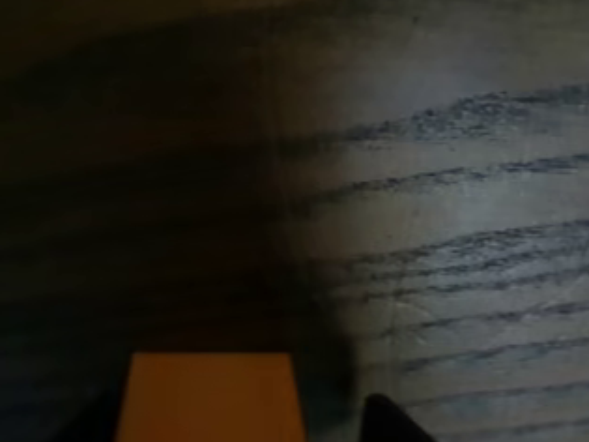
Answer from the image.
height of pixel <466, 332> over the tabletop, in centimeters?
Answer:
Its height is 0.0 cm.
